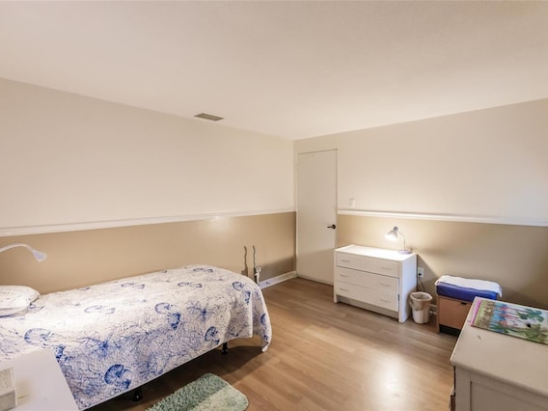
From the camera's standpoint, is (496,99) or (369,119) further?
(369,119)

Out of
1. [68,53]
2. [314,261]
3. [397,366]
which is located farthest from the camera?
[314,261]

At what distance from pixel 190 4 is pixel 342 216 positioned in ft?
10.4

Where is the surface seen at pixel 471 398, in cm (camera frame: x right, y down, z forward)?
(84, 82, 112)

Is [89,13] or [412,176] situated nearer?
[89,13]

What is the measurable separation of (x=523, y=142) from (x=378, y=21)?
2.18 metres

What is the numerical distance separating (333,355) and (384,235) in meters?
1.73

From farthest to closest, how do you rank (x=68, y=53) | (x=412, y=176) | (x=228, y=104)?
1. (x=412, y=176)
2. (x=228, y=104)
3. (x=68, y=53)

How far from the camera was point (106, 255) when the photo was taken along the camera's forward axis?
8.60 ft

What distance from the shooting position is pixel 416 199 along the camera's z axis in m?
3.19

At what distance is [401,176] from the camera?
330 cm

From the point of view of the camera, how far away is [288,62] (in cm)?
180

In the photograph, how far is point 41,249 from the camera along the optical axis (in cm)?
230

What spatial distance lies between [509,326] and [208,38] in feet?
7.52

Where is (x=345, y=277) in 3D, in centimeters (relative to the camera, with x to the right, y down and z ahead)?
(89, 89, 331)

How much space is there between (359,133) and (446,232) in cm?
166

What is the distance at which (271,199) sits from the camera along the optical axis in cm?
417

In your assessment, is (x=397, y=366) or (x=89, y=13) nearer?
(x=89, y=13)

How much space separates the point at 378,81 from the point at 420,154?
144cm

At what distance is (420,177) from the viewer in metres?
3.15

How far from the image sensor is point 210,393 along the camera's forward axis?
1.94 m

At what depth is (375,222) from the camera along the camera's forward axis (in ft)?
11.7

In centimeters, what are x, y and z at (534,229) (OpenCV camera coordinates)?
(245, 22, 244)
